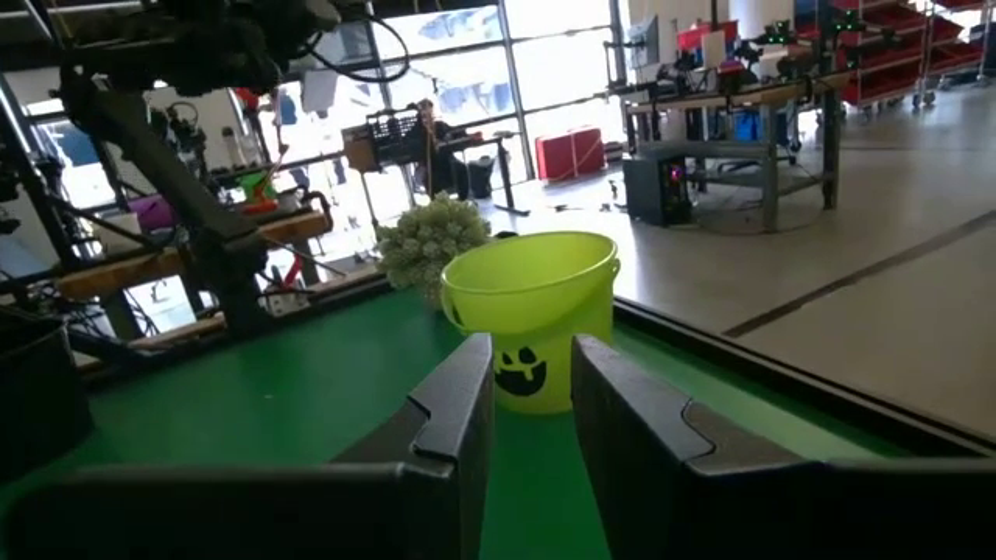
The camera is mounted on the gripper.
> what's the forward distance to the lime green basket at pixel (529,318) from the fingertips along the tool axis
approx. 20.3 centimeters
